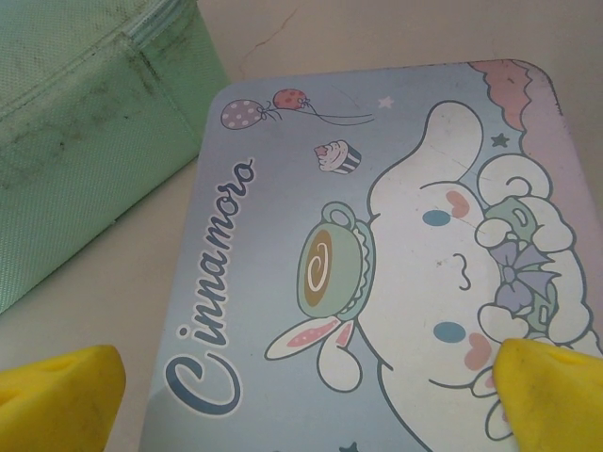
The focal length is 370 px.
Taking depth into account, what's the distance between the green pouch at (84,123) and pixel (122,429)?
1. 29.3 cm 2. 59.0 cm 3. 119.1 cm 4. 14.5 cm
4.
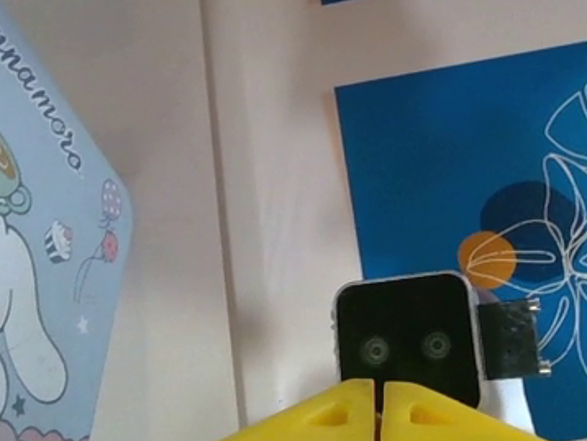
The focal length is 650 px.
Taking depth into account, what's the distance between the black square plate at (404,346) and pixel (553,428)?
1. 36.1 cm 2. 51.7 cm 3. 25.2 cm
2.
